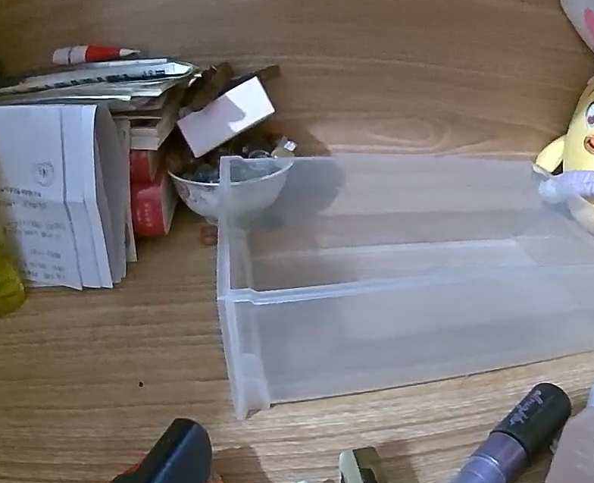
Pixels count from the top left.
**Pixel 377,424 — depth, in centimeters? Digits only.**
22.3

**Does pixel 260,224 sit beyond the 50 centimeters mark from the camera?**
no

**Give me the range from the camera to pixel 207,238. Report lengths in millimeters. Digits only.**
375

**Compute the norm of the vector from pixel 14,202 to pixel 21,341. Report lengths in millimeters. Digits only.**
94

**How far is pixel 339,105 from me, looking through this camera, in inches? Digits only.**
17.1

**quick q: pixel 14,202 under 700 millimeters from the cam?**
yes

